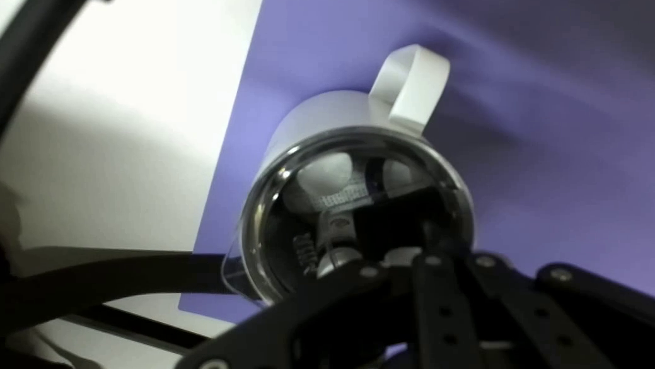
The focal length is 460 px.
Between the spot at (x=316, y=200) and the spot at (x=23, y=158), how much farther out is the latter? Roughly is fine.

9 cm

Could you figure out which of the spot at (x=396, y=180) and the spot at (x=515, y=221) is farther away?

the spot at (x=515, y=221)

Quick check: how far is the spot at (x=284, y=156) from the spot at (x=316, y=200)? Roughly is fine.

2 cm

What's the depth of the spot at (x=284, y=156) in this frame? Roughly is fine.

16 cm

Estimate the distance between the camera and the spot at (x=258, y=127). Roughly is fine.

26 cm

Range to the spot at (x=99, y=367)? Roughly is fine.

31 cm

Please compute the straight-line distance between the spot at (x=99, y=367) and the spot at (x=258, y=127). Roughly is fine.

19 cm

